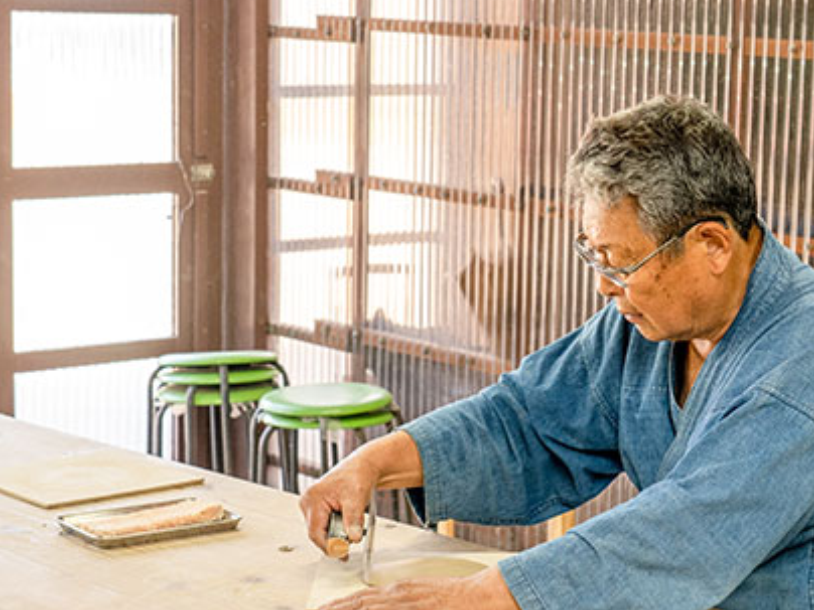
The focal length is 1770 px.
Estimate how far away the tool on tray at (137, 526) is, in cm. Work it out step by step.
Opposite edges: (68, 535), (231, 510)
True span ~ 21.4 cm
Apparent span = sqrt((231 - 68)**2 + (535 - 510)**2) = 165 px
Distance from the camera = focal length * true span / apparent span = 1770 * 21.4 / 165 = 229.6 cm
